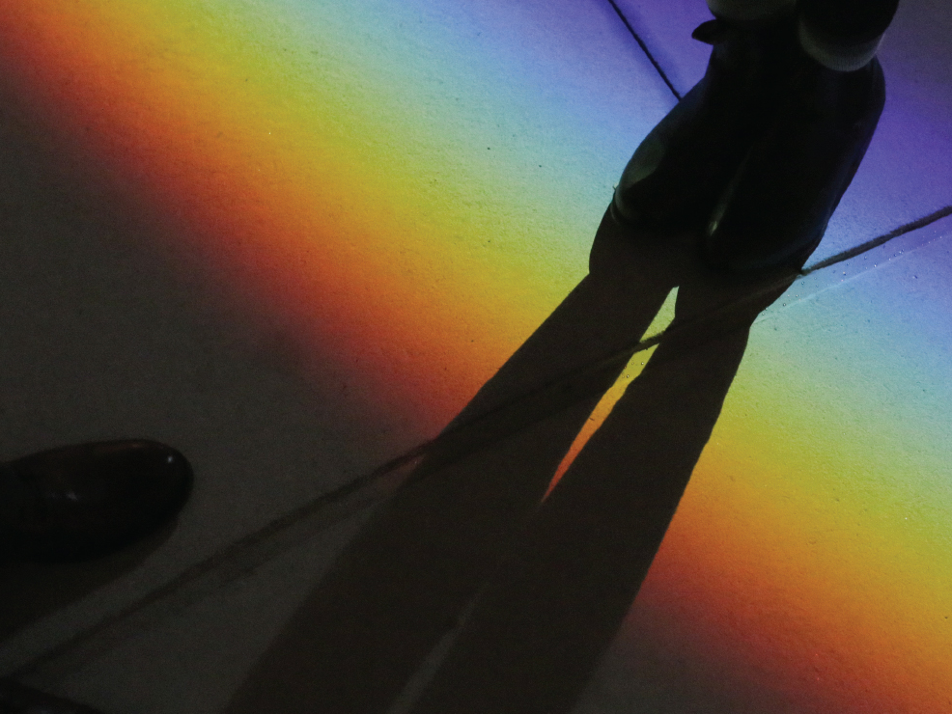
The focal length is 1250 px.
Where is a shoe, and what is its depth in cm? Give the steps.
Position in the image: (796, 171)
Endpoints: (729, 271), (870, 60)
Span in pixels = sqrt((870 - 729)^2 + (271 - 60)^2) = 254 px
Real span: about 21.6 cm
Distance = focal length * real span / span in pixels = 1250 * 21.6 / 254 = 106.3 cm
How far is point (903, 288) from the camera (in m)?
1.155
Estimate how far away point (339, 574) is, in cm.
94.6
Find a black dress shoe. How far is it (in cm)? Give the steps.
Position in the image: (705, 128)
Endpoints: (640, 229), (783, 13)
Span in pixels = sqrt((783 - 640)^2 + (229 - 13)^2) = 259 px
Real span: about 22.5 cm
Distance = focal length * real span / span in pixels = 1250 * 22.5 / 259 = 108.6 cm
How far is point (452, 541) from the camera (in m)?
0.965
